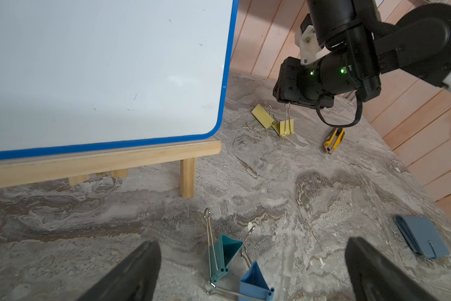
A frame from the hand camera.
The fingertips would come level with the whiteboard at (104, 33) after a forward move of 3.5 inches.
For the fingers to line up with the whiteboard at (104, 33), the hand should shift 4.1 inches left.
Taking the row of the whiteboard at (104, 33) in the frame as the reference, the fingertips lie below it.
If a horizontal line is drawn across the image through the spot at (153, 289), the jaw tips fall above it.
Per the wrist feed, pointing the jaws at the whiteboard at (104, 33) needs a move up.
